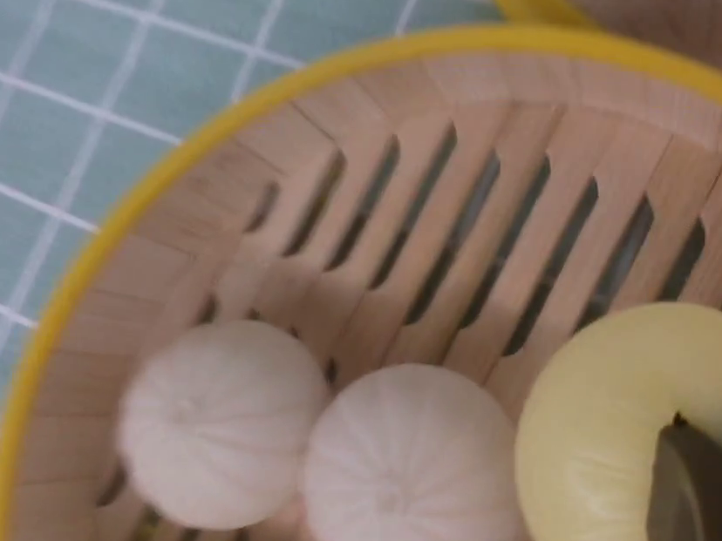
I'd like the distance from the camera to the spot at 97,97.
33.3 cm
How far is the spot at 636,335 away from the spot at 472,307?
9.3 cm
Estimate, in the real 3D scene, the distance from the spot at 676,257 to the spot at 407,382.
7.7 cm
Which sits closer to the camera, the spot at 636,335 or the spot at 245,131, in this frame?
the spot at 636,335
Depth difference? the spot at 685,16 vs. the spot at 407,382.
4.6 cm
distance from camera to the spot at 472,307?
21.4 cm
What is the distance between the camera and the spot at 676,257?
19.7 cm
